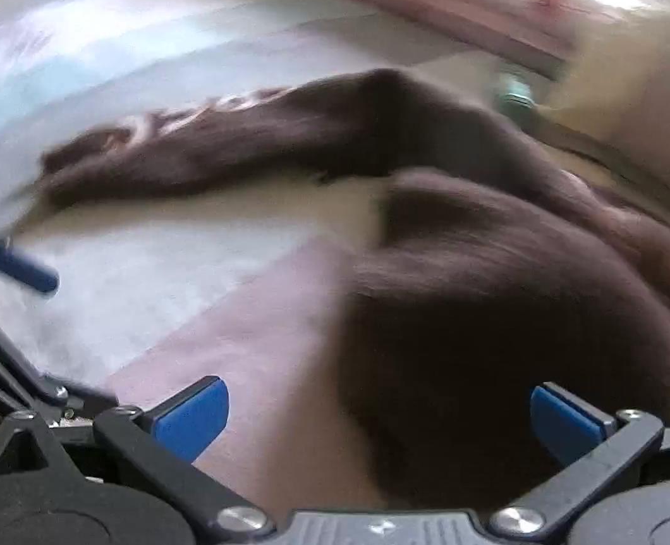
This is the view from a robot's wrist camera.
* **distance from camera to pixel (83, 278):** 24.4 centimeters
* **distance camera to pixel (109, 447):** 7.9 centimeters
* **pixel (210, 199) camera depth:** 31.3 centimeters
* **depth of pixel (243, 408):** 21.8 centimeters
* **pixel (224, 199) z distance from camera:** 31.5 centimeters
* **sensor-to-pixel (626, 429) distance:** 7.6 centimeters
